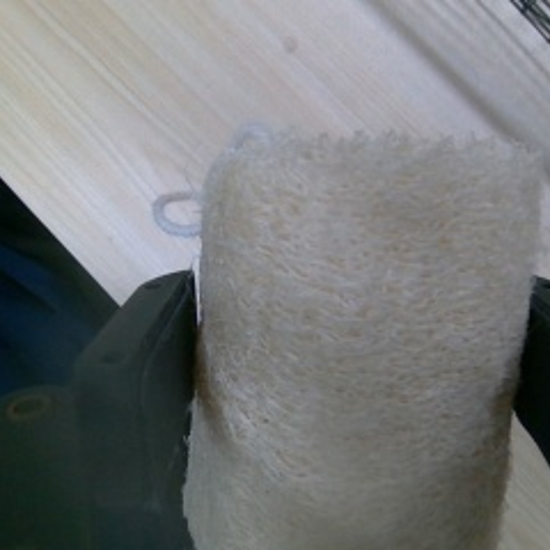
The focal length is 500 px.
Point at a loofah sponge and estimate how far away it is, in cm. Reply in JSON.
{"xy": [370, 232], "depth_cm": 7.2}
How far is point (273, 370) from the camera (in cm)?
7.8
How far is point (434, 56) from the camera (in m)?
0.189
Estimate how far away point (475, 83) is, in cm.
18.7
